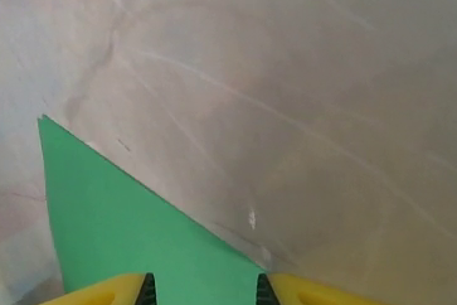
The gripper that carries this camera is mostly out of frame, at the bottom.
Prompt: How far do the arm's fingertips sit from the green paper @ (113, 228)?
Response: ~44 mm.

